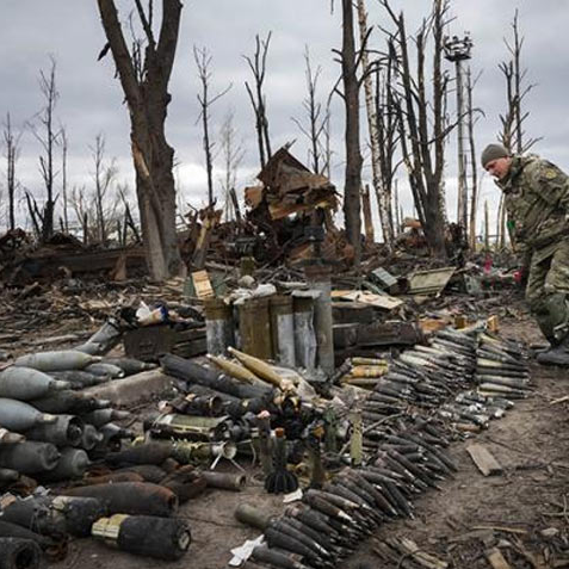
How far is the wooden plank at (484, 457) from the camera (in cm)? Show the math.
Edge pixels: (471, 443), (495, 474)
Real size: about 28.2 cm
Apparent size = sqrt((495 - 471)^2 + (474 - 443)^2) = 39 px
Focal length: about 630 px
Depth = focal length * real size / apparent size = 630 * 28.2 / 39 = 455.5 cm
